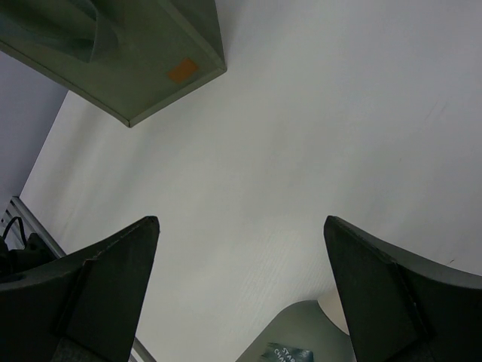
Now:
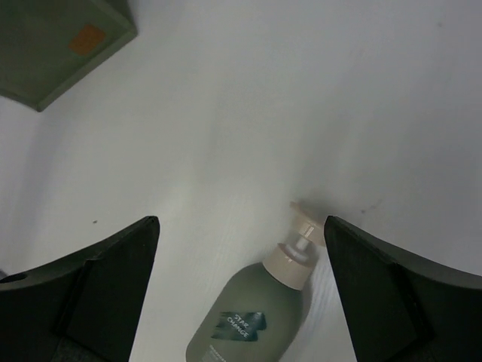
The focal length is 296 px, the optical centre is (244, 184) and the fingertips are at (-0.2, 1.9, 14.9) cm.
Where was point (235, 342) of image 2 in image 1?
out of view
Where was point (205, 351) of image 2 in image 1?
out of view
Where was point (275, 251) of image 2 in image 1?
[331, 291]
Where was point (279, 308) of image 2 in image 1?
[329, 351]
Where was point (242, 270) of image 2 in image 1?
[294, 304]
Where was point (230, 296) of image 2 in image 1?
[280, 327]
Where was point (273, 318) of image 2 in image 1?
[321, 358]
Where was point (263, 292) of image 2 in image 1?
[315, 330]
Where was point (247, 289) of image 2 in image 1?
[297, 324]
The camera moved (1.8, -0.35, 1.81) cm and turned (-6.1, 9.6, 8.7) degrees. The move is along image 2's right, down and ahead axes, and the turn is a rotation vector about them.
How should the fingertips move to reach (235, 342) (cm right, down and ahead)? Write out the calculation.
Match in image 1: out of view, so can't triangulate
Depth ≈ 28.0 cm
Right of the camera ≈ -0.8 cm
Down from the camera ≈ 15.1 cm
From the fingertips = (right, down, depth) − fingertips = (-0.8, 15.1, 28.0) − (-0.2, 1.9, 14.9) = (-0.6, 13.2, 13.1) cm
Between the fingers? no
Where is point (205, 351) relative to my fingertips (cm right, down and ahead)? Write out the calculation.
Match in image 1: out of view, so can't triangulate
Depth ≈ 29.2 cm
Right of the camera = (x − centre x) × depth ÷ focal length = (205 − 244) × 29.2 ÷ 296 = -3.8 cm
Down from the camera = (y − centre y) × depth ÷ focal length = (351 − 184) × 29.2 ÷ 296 = 16.5 cm
From the fingertips = (right, down, depth) − fingertips = (-3.8, 16.5, 29.2) − (-0.2, 1.9, 14.9) = (-3.6, 14.6, 14.3) cm
Between the fingers? no
